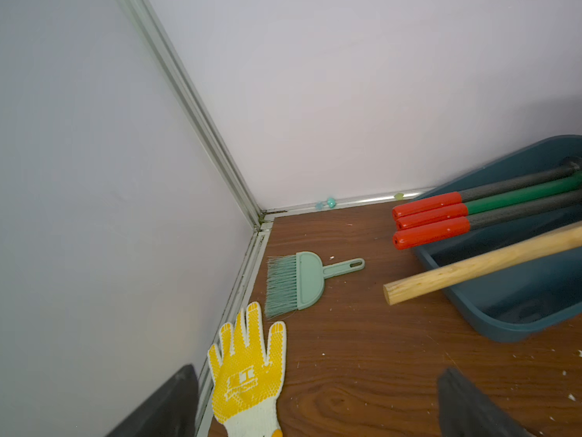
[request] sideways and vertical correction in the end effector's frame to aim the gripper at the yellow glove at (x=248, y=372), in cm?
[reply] 10.2 left and 28.5 down
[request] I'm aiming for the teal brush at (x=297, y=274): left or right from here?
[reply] left
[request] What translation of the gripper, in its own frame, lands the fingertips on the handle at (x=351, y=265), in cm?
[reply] 7.0 right, 19.9 down and 34.2 forward
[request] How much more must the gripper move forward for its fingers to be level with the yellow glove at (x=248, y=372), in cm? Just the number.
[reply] 20.2
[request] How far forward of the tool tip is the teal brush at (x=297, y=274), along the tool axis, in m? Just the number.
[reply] 0.345
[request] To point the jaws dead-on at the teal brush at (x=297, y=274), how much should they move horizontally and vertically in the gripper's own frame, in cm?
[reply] 3.3 left and 21.9 down
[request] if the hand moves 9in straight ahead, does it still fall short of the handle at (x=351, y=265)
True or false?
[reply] true
